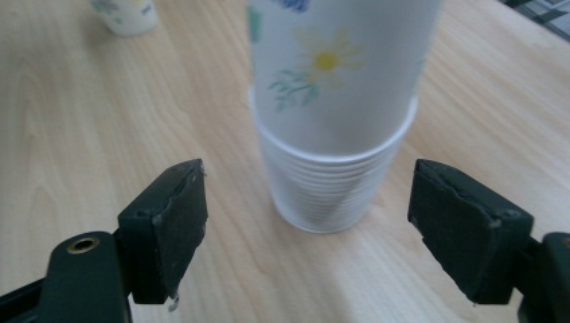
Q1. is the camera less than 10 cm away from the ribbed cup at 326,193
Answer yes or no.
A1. No

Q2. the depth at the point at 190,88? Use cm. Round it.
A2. I'd estimate 27 cm.

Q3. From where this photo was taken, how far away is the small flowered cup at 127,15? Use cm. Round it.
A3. Around 30 cm.

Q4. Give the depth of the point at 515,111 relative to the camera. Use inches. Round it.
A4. It's 9 in away.

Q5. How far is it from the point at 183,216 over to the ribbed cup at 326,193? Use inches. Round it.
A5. Close to 3 in.

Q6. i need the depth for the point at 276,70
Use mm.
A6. It's about 89 mm away.

